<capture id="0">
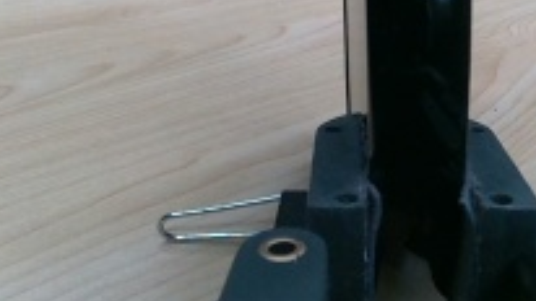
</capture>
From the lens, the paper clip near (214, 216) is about 232mm away.
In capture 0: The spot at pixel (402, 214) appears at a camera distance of 83mm.
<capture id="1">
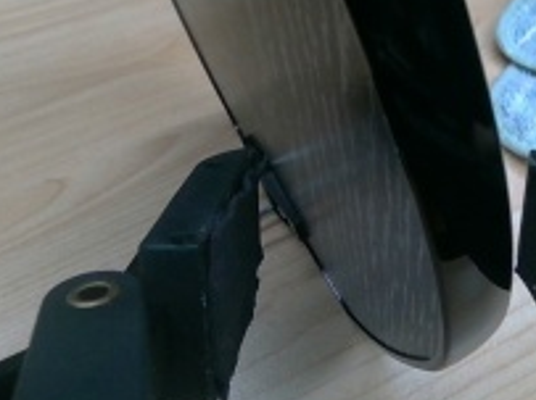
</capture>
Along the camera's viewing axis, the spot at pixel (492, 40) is 293mm out.
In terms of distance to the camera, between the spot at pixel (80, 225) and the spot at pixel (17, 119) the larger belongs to the spot at pixel (17, 119).
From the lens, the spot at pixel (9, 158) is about 258mm away.
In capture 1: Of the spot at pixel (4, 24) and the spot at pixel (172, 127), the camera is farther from the spot at pixel (4, 24).
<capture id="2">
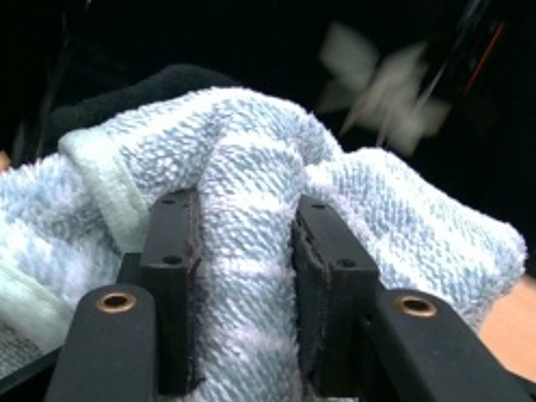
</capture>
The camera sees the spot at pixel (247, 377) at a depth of 77mm.
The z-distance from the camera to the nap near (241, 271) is 85mm.
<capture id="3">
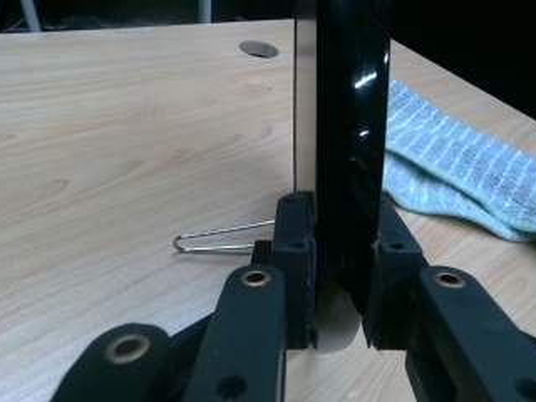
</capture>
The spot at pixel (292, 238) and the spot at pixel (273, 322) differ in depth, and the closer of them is the spot at pixel (273, 322).
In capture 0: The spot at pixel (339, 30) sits 383mm from the camera.
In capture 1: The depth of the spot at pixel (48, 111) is 275mm.
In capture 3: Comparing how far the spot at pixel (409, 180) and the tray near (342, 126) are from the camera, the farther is the spot at pixel (409, 180).
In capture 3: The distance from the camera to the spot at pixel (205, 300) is 202mm.
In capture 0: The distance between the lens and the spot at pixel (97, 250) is 215mm.
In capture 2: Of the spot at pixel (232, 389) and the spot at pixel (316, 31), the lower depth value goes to the spot at pixel (232, 389).
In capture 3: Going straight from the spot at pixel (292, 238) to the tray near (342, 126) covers 28mm.
